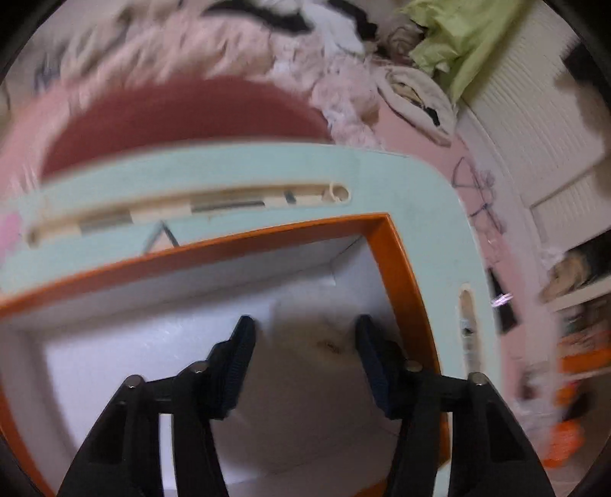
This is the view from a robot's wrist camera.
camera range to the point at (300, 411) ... 0.141 m.
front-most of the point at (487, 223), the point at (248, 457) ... The point at (248, 457).
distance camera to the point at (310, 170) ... 0.184 m.
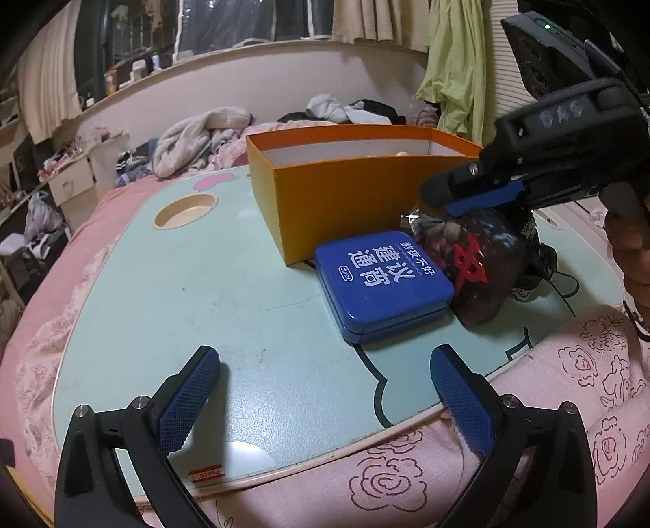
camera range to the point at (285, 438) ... 0.089 m.
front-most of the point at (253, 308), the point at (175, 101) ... The point at (253, 308).
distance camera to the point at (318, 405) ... 0.101 m.
